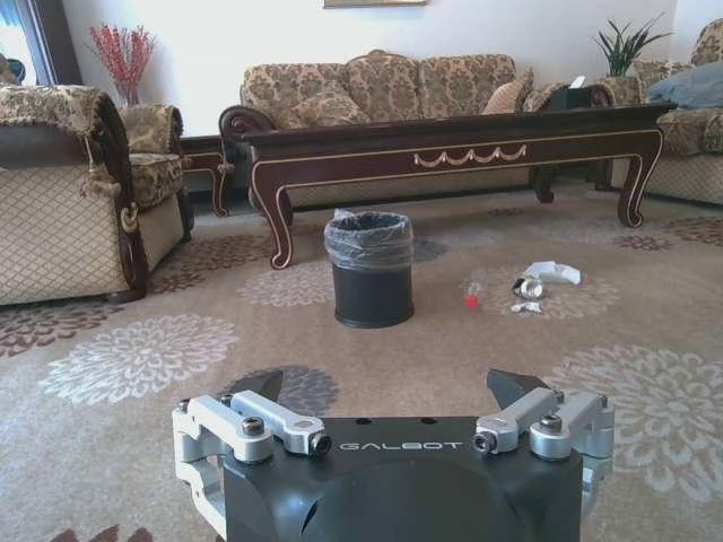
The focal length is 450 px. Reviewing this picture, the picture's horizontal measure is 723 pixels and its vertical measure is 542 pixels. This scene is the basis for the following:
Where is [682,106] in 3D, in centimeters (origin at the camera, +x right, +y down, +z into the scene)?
(160.5, -86.2, 221.9)

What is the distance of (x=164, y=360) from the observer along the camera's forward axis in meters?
1.081

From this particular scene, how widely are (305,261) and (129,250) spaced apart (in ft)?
2.112

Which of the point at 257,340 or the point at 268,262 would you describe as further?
the point at 268,262

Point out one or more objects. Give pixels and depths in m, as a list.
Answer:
- red-capped tube (471, 300): 1.212 m
- crumpled white paper (554, 272): 1.382 m
- shiny wrapper (528, 288): 1.267 m

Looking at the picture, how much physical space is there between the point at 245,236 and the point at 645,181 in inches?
73.64

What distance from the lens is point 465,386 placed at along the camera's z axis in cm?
88.6

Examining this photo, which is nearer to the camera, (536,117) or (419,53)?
(536,117)

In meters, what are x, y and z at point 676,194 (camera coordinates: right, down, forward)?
(1.616, -0.431, 2.284)

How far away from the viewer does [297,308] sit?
4.396 ft

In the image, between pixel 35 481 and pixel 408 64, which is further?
pixel 408 64

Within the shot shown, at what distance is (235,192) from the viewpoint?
11.498 feet

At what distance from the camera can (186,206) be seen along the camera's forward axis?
2225 millimetres

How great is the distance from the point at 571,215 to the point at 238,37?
2677 millimetres

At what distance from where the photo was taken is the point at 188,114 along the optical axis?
3.399 metres

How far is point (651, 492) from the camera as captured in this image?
0.611m

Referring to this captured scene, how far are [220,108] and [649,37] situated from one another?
3.646 meters

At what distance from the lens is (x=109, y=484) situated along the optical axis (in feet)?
2.288
